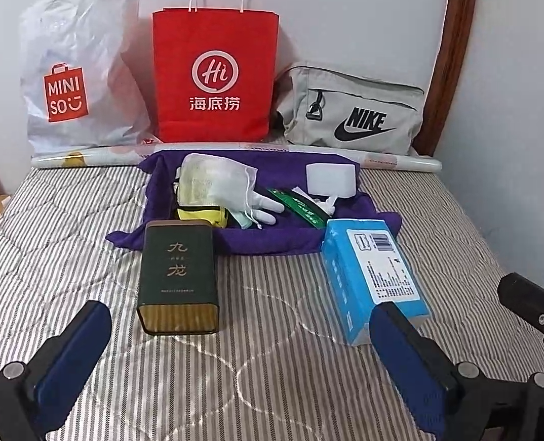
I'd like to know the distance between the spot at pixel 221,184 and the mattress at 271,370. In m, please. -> 0.247 metres.
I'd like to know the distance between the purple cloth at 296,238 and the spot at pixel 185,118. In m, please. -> 0.344 metres.
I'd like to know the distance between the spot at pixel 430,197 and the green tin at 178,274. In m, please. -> 0.537 metres.
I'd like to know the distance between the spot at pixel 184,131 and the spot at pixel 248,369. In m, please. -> 0.473 metres.
